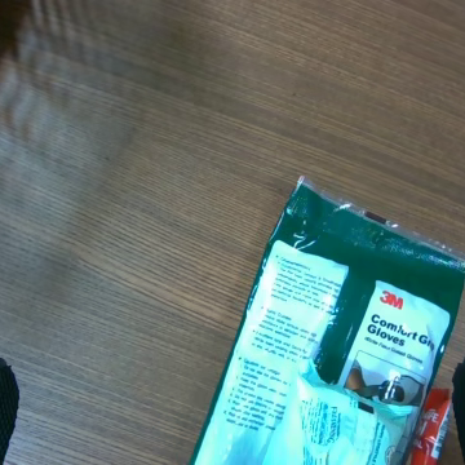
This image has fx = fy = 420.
the pale green packet at x=340, y=428 or the red packet at x=432, y=430 closer to fingers Answer: the pale green packet
